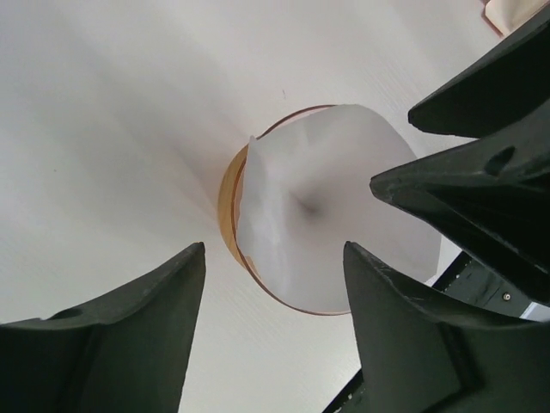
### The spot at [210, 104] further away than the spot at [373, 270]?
yes

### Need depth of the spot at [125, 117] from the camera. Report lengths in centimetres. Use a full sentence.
The camera sees the spot at [125, 117] at a depth of 35.0 cm.

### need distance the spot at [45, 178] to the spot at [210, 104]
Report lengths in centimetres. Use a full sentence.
Going straight from the spot at [45, 178] to the spot at [210, 104] covers 18.4 cm.

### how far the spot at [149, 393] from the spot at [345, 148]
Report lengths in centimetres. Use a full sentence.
A straight line from the spot at [149, 393] to the spot at [345, 148] would be 15.3 cm long.

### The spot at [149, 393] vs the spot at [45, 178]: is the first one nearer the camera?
yes

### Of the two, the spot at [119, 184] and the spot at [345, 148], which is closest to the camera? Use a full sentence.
Comparing how far the spot at [119, 184] and the spot at [345, 148] are from the camera, the nearer is the spot at [345, 148].

